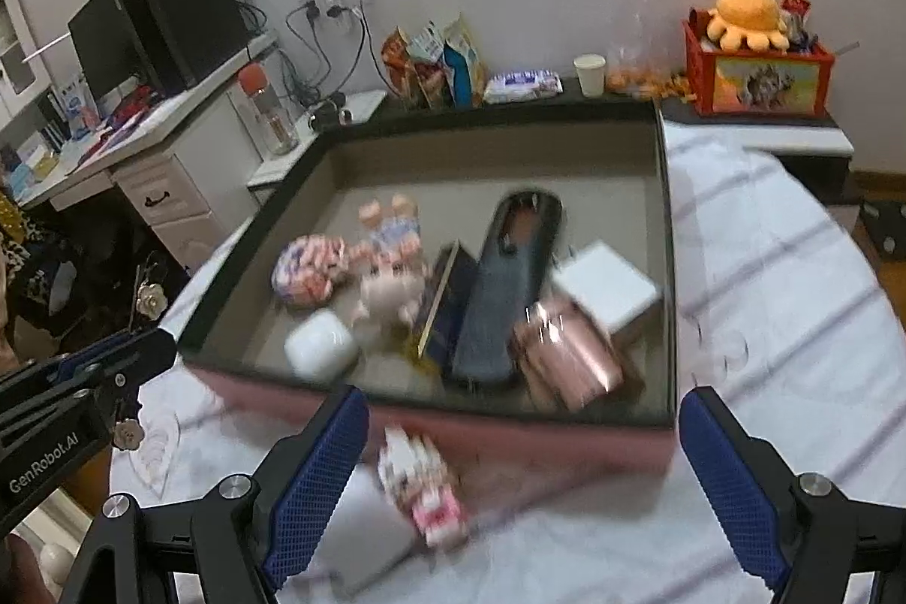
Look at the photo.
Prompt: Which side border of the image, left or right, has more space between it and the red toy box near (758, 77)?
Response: Left

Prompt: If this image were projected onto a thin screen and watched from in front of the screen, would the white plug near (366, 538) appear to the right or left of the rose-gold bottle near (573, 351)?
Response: Left

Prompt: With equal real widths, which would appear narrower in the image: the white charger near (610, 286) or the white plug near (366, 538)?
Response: The white charger

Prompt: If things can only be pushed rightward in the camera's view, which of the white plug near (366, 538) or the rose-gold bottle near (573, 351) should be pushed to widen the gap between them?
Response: The rose-gold bottle

